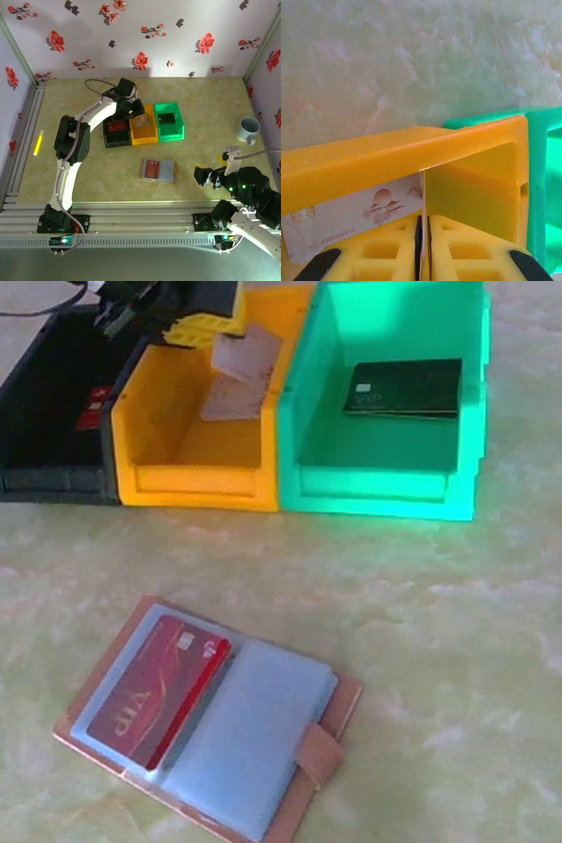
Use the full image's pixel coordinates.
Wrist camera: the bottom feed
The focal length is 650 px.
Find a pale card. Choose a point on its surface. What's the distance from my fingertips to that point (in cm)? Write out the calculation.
Where the fingertips would meet: at (267, 753), depth ≈ 9.3 cm
Pale card: at (252, 356), depth ≈ 49.2 cm
Forward = object depth − fingertip depth = 49.2 − 9.3 = 39.9 cm
Right of the fingertips ≈ -0.5 cm
Down from the fingertips ≈ -14.5 cm
Straight-line distance = √(forward² + right² + down²) = √(39.9² + (-0.5)² + (-14.5)²) = 42.5 cm
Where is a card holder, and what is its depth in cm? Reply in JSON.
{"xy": [210, 724], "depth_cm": 35.9}
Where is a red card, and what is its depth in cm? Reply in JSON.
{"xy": [160, 682], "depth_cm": 38.6}
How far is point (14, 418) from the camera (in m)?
0.52
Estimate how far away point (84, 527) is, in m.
0.50
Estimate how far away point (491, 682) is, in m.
0.34
